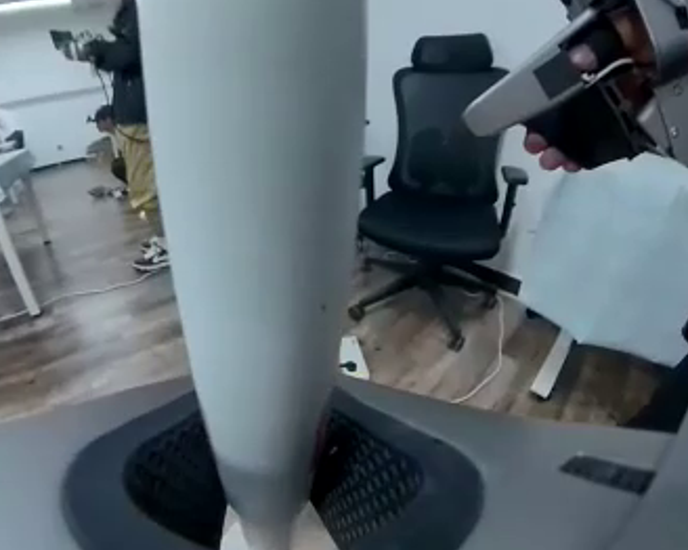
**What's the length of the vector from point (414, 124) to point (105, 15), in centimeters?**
Around 598 centimeters, point to point.

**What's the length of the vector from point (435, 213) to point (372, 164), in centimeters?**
Around 32 centimeters, point to point.

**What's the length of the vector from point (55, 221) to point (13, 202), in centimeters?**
Around 145 centimeters, point to point.

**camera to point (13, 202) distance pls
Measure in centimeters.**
Somewhere near 249 centimeters.

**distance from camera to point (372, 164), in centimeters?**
Somewhere near 121 centimeters.

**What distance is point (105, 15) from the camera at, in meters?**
Looks like 3.26 meters.

